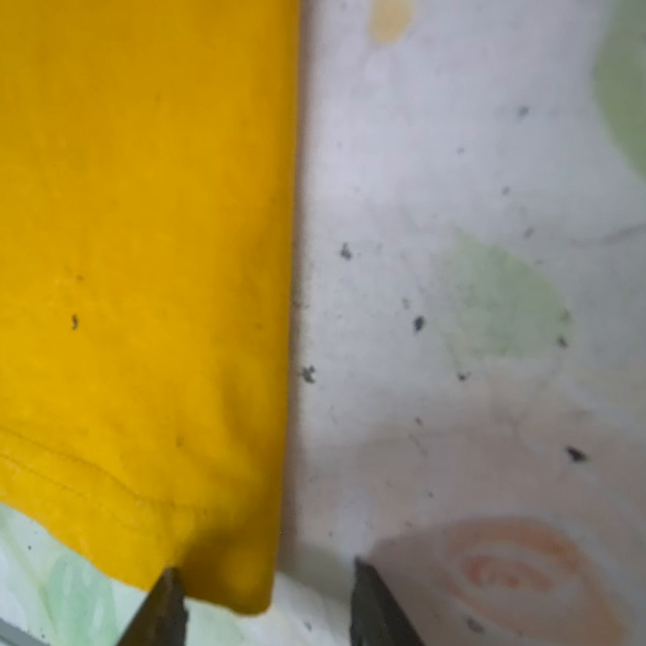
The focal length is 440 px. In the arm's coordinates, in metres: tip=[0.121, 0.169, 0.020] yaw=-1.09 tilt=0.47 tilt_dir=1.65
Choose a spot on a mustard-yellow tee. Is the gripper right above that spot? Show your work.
Mustard-yellow tee: pixel (8, 98)
Going straight down, the gripper lands at: (274, 568)
Gap right in the picture ≈ -0.063 m
Gap up in the picture ≈ 0.094 m
Picture right, in the arm's axes = (cos(yaw), sin(yaw)) = (cos(-1.09), sin(-1.09)) = (0.462, -0.887)
Picture up, in the arm's axes = (-sin(yaw), cos(yaw)) = (0.887, 0.462)
Move = gap right × picture right + gap up × picture up = -0.063 × (0.462, -0.887) + 0.094 × (0.887, 0.462) = (0.054, 0.099) m
Target = tip + move = (0.121, 0.169) + (0.054, 0.099) = (0.175, 0.268) m
Distance to move = √(0.054² + 0.099²) = 0.113 m
Lined up (within 0.02 m)? 0.113 ≥ 0.02, so no
